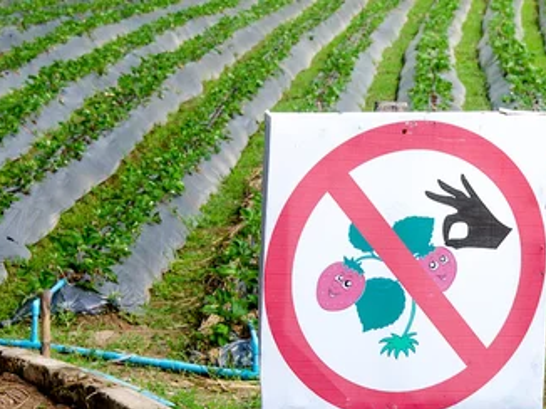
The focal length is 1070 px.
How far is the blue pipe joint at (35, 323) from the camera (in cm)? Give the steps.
Opposite edges: (35, 298), (34, 343)
Actual size ~ 27.7 cm
Apparent size = sqrt((35 - 34)**2 + (343 - 298)**2) = 45 px
Depth = focal length * actual size / apparent size = 1070 * 27.7 / 45 = 658.6 cm
